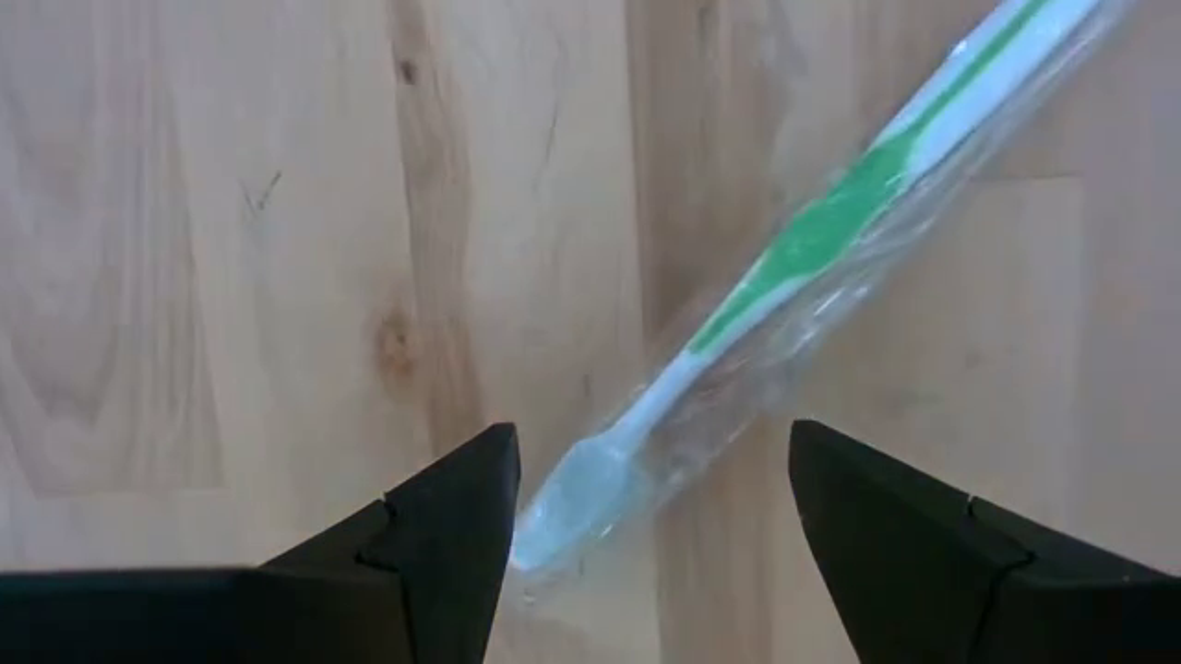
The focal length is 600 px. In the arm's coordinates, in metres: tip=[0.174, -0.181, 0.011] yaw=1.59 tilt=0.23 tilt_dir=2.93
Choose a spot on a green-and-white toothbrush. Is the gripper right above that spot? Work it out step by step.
Green-and-white toothbrush: pixel (833, 203)
Where the gripper would land: (641, 422)
Gap right in the picture: about 0.038 m
Gap up in the picture: about 0.044 m
Picture right, in the arm's axes = (cos(yaw), sin(yaw)) = (cos(1.59), sin(1.59)) = (-0.019, 1.000)
Picture up, in the arm's axes = (-sin(yaw), cos(yaw)) = (-1.000, -0.019)
Move = gap right * picture right + gap up * picture up = 0.038 * (-0.019, 1.000) + 0.044 * (-1.000, -0.019) = (-0.045, 0.037) m
Goal = tip + move = (0.174, -0.181) + (-0.045, 0.037) = (0.129, -0.144) m
Length of the move = sqrt((-0.045)^2 + 0.037^2) = 0.058 m
Lined up (within 0.02 m)? 0.058 >= 0.02, so no
